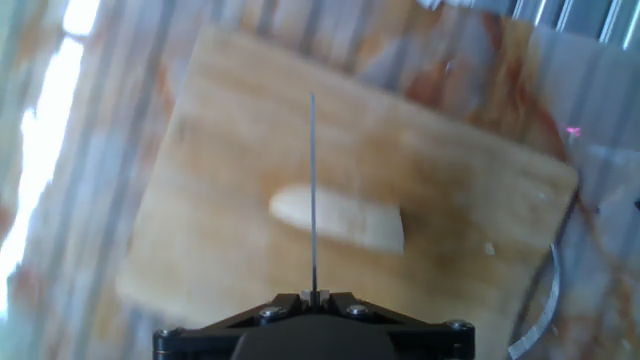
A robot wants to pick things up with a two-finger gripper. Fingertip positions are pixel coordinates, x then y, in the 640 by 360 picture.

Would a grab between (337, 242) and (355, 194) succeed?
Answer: Yes

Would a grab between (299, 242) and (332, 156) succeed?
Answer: Yes

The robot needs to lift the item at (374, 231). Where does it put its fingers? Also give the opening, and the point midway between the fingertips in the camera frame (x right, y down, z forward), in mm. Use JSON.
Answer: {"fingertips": [[294, 238], [352, 184]], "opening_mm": 64, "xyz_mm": [0, 29, 366]}

